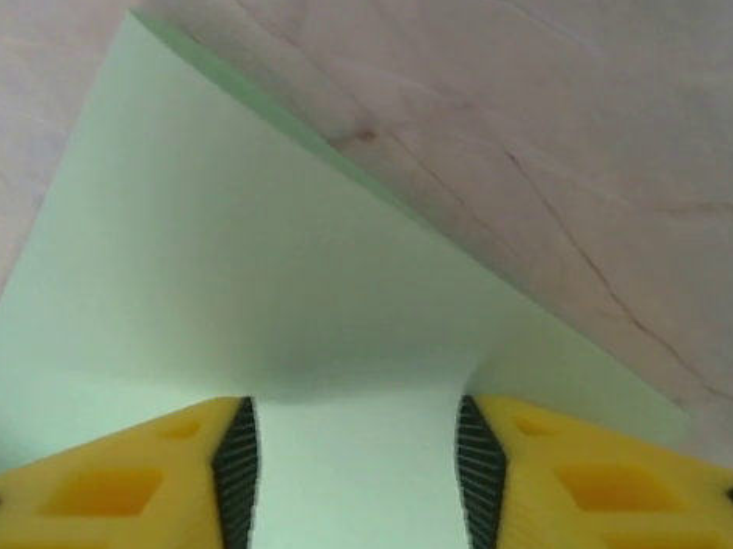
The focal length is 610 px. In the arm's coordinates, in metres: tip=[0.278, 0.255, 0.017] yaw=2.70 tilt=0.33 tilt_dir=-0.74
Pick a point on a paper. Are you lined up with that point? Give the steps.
Paper: at (210, 255)
Going straight down, the gripper lands at: (369, 400)
Offset right in the picture ≈ -0.025 m
Offset up in the picture ≈ 0.023 m
Picture right, in the arm's axes = (cos(yaw), sin(yaw)) = (cos(2.70), sin(2.70)) = (-0.904, 0.427)
Picture up, in the arm's axes = (-sin(yaw), cos(yaw)) = (-0.427, -0.904)
Move = offset right × picture right + offset up × picture up = -0.025 × (-0.904, 0.427) + 0.023 × (-0.427, -0.904) = (0.013, -0.031) m
Target = tip + move = (0.278, 0.255) + (0.013, -0.031) = (0.291, 0.224) m
Distance to move = √(0.013² + (-0.031)²) = 0.034 m
Lined up (within 0.02 m)? 0.034 ≥ 0.02, so no
